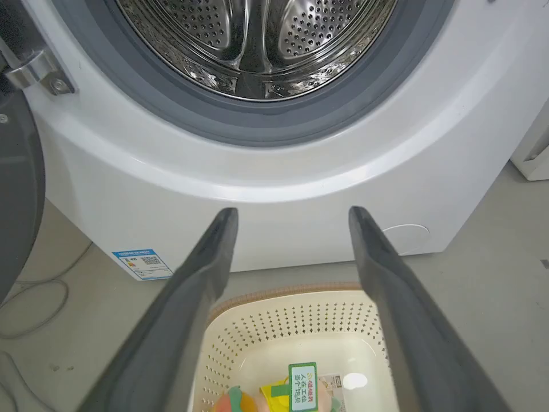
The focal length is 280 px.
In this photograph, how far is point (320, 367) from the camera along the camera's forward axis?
1.481 ft

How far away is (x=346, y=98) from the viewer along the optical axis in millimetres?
309

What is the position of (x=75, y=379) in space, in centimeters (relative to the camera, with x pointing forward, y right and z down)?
(50.0, -33.9, 29.6)

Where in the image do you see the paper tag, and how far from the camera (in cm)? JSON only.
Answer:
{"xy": [302, 386], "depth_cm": 33.5}

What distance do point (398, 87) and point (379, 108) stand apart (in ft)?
0.097

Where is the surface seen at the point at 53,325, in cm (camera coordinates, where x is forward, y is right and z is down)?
(57.0, -42.6, 23.2)

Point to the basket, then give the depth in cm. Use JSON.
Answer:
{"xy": [291, 317], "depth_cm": 42.9}

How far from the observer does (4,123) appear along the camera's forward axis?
23.9 cm

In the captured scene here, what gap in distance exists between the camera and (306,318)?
42.9 centimetres

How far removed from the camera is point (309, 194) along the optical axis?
387mm

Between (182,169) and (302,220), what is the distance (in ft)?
0.598

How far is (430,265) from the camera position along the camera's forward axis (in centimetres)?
54.5

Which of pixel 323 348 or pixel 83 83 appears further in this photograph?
pixel 323 348

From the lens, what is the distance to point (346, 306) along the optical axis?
401 millimetres

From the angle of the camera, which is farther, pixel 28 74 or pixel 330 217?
pixel 330 217

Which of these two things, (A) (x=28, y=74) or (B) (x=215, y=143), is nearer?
(A) (x=28, y=74)

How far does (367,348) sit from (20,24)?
57.4cm

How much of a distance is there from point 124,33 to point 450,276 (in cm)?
63.8

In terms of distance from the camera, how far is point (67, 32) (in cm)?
24.9
